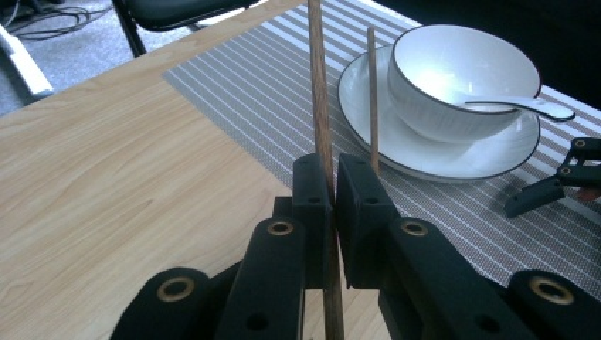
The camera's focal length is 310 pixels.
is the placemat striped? Yes, it has grey and white stripes.
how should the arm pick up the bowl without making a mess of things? Take the spoon out first, then grip the bowl gently by its rim and lift it straight up off the plate.
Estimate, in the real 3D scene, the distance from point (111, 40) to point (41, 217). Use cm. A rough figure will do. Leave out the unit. 149
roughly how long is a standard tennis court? It's about 23.8 m, or 78 ft, from baseline to baseline.
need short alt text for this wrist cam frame Black gripper jaws at a thin wooden stick on a table set with a bowl, saucer and spoon.
